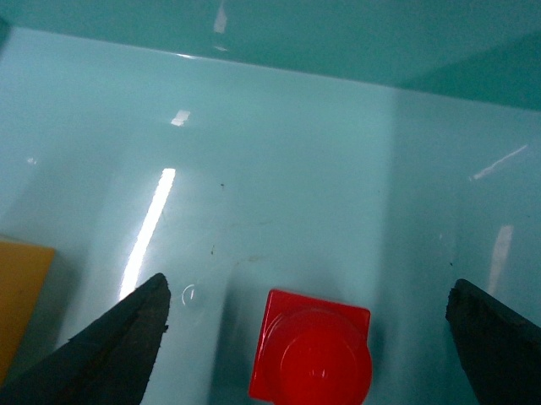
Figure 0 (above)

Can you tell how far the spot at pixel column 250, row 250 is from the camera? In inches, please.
5.4 inches.
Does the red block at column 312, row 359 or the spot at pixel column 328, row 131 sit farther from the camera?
The spot at pixel column 328, row 131.
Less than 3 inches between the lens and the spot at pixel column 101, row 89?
No.
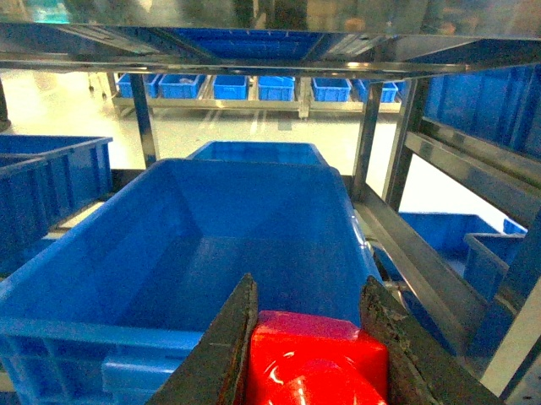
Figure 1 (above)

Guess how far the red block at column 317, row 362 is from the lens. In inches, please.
2.8 inches.
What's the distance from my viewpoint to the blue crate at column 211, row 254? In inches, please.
25.2 inches.
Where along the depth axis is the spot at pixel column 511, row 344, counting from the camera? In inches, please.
14.0 inches.
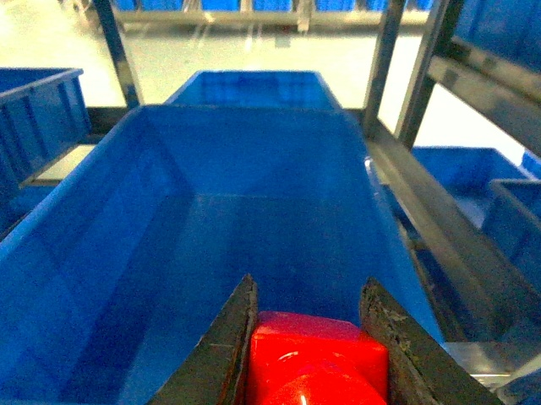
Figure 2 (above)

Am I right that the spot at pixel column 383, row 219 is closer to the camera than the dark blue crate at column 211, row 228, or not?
Yes.
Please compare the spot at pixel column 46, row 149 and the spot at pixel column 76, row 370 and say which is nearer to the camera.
The spot at pixel column 76, row 370.
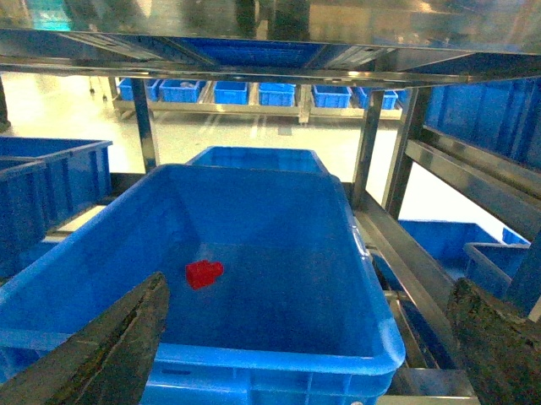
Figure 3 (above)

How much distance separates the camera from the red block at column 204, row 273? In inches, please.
22.1 inches.
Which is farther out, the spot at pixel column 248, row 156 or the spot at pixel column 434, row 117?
The spot at pixel column 248, row 156.
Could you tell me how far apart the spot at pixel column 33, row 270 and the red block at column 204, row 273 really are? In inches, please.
10.9 inches.
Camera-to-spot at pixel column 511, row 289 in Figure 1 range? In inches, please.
13.6 inches.
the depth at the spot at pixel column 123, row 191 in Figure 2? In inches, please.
17.7 inches.
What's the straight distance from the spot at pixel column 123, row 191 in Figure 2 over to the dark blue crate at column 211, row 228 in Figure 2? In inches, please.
5.8 inches.
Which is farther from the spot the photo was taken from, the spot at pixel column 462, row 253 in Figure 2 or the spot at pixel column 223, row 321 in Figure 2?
The spot at pixel column 462, row 253 in Figure 2.
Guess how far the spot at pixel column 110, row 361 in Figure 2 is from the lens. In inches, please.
14.1 inches.
